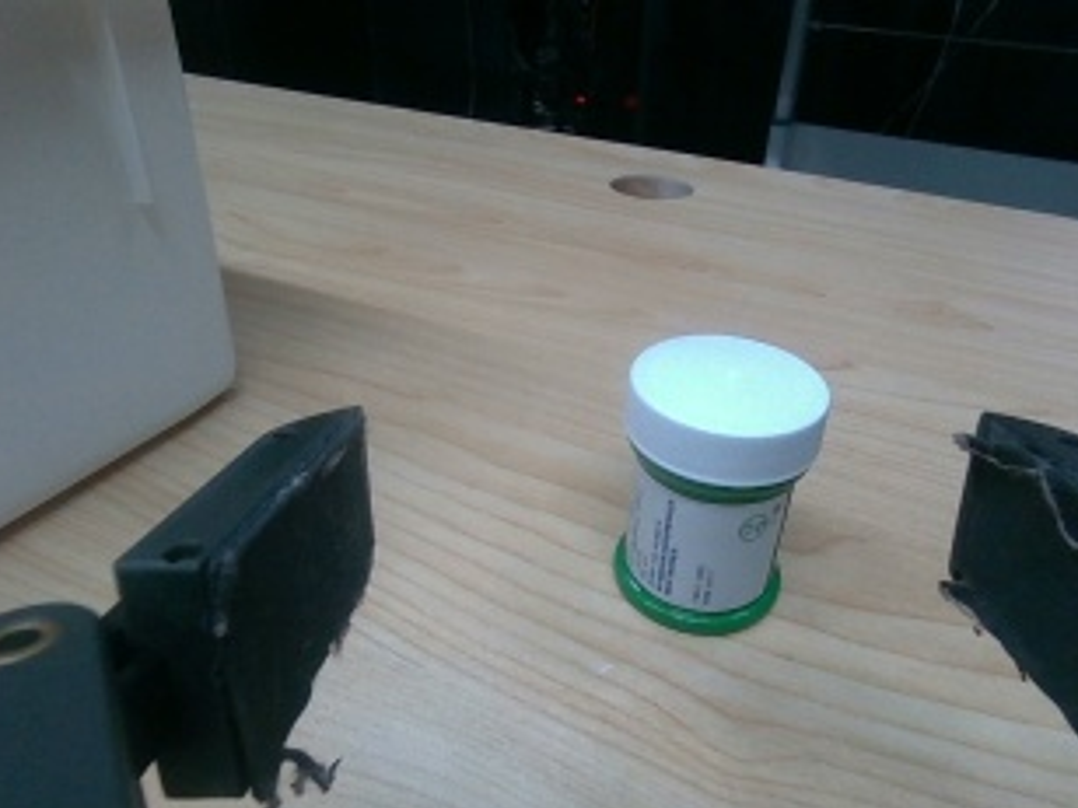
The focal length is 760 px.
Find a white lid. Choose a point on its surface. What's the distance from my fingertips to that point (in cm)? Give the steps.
Where the fingertips would meet: at (647, 463), depth ≈ 11.2 cm
White lid: at (729, 397), depth ≈ 14.9 cm
Ahead = object depth - fingertip depth = 14.9 - 11.2 = 3.7 cm
Right of the fingertips ≈ 1.9 cm
Down from the fingertips ≈ -1.1 cm
Straight-line distance = sqrt(ahead^2 + right^2 + down^2) = sqrt(3.7^2 + 1.9^2 + (-1.1)^2) = 4.3 cm
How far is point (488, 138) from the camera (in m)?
0.528
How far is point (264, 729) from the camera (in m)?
0.072
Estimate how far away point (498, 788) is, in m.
0.137
